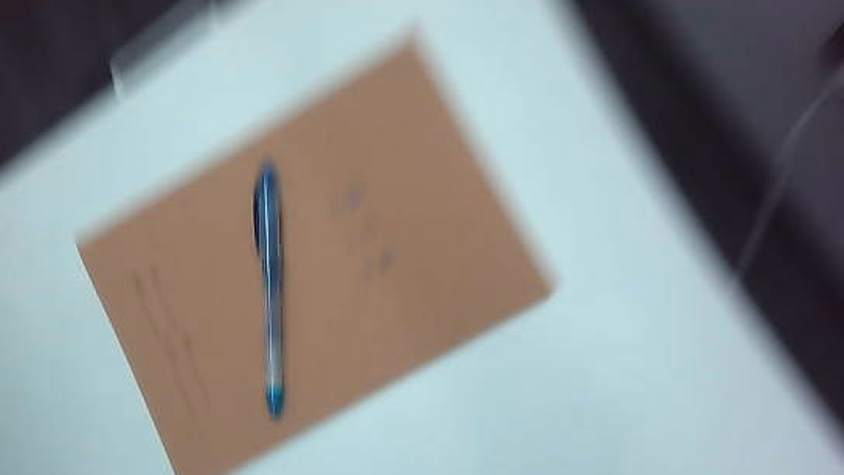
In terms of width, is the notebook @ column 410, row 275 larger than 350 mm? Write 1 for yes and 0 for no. 0
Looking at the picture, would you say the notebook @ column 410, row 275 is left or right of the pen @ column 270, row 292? right
